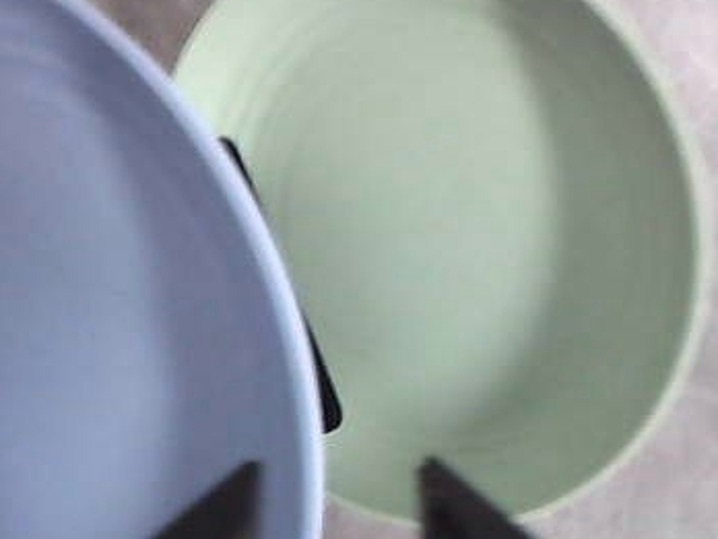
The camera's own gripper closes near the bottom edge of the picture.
Input: What is the current distance between the fingertips and the pale green plate at <475, 166> in mm? Just the number.
Output: 197
